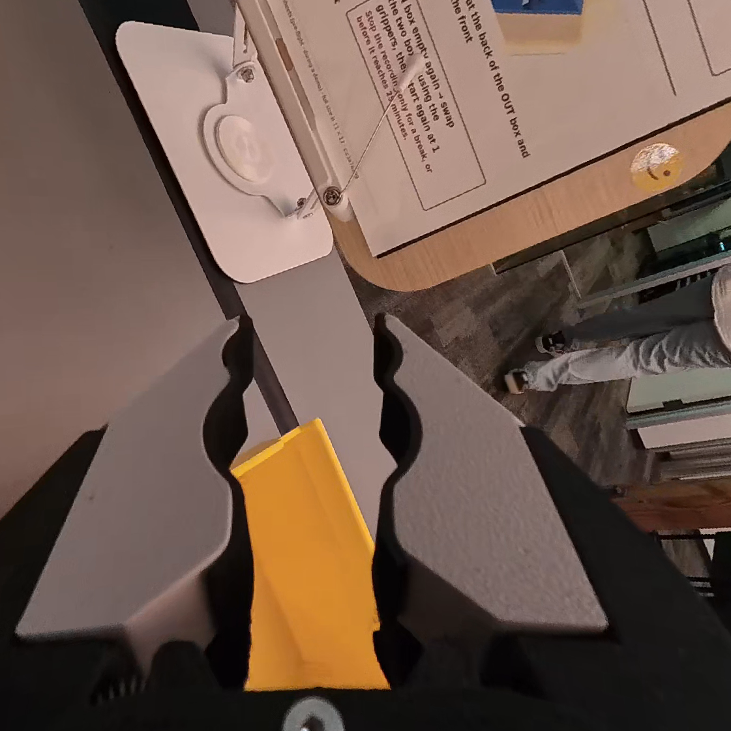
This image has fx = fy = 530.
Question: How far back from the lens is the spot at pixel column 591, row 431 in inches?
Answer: 132.7

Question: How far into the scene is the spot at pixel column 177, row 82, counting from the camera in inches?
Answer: 16.8

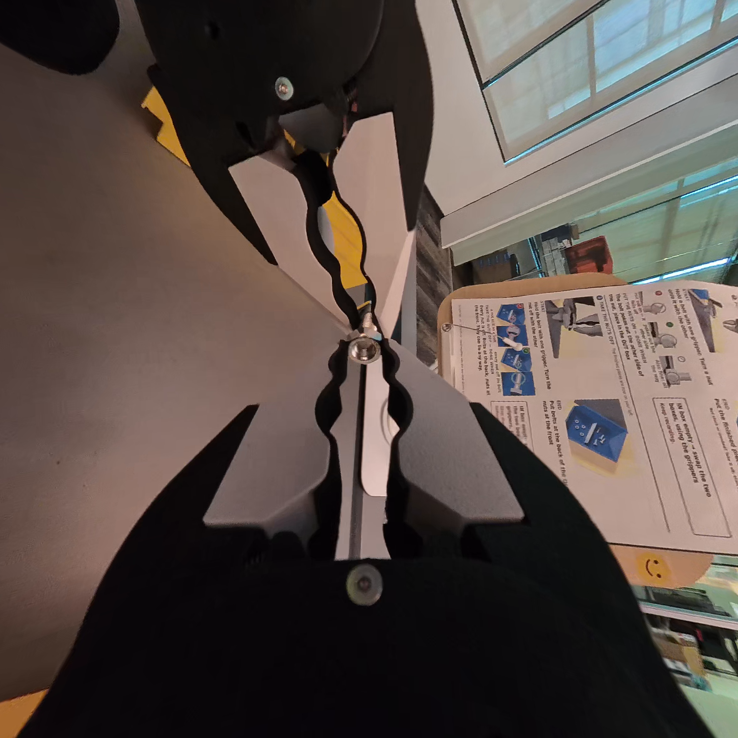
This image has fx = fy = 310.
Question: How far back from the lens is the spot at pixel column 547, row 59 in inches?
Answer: 88.6

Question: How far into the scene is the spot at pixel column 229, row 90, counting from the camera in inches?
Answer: 3.9

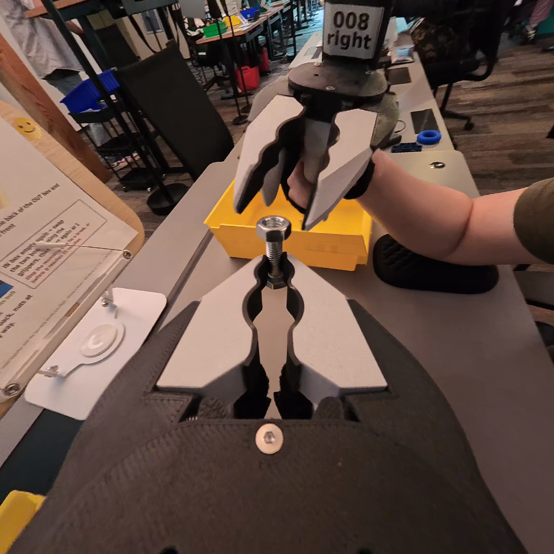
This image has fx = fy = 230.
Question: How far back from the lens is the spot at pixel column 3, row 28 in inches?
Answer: 96.8

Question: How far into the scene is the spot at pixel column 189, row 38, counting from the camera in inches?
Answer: 128.8

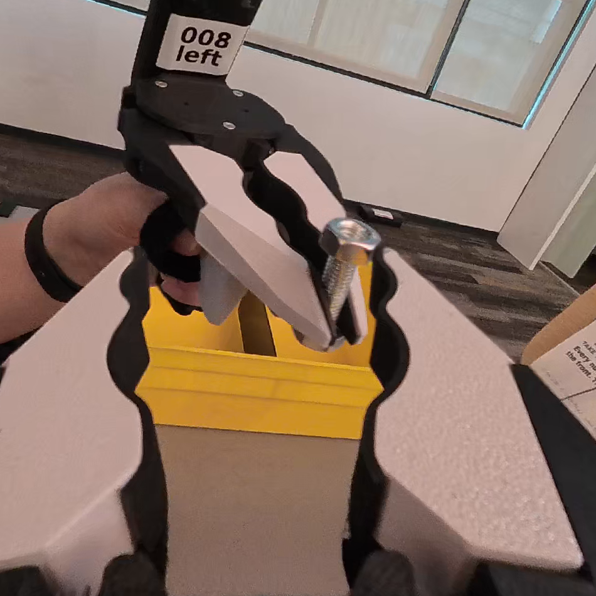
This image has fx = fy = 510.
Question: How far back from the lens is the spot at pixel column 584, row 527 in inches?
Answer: 2.7

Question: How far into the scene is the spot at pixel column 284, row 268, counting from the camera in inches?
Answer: 6.7

